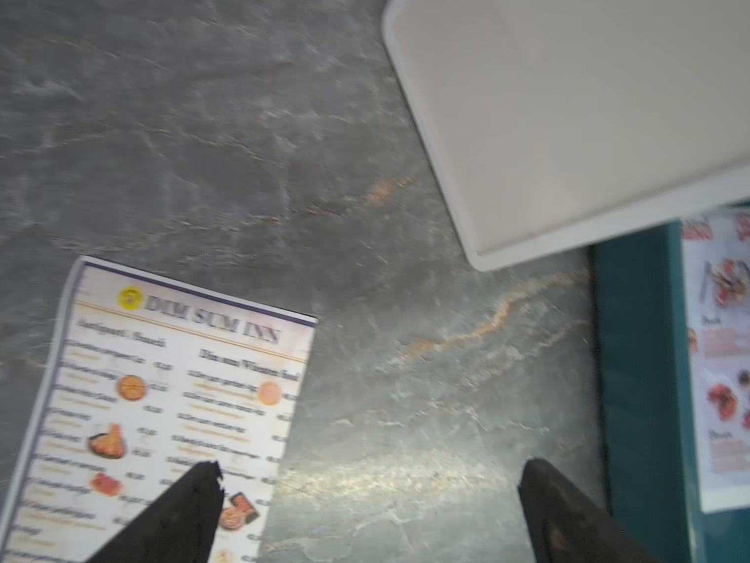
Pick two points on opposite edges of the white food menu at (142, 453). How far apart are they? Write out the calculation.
Real span ≈ 14.1 cm
Edges: (30, 423), (273, 489)
Span in pixels = √((273 - 30)² + (489 - 423)²) = 252 px
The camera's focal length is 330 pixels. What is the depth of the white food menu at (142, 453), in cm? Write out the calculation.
Depth = focal length · real span / span in pixels = 330 · 14.1 / 252 = 18.5 cm
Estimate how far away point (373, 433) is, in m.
0.22
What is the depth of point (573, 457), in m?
0.24
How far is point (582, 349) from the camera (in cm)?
24.1
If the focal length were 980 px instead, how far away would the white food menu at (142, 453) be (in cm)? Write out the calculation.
Depth = focal length · real span / span in pixels = 980 · 14.1 / 252 = 54.8 cm
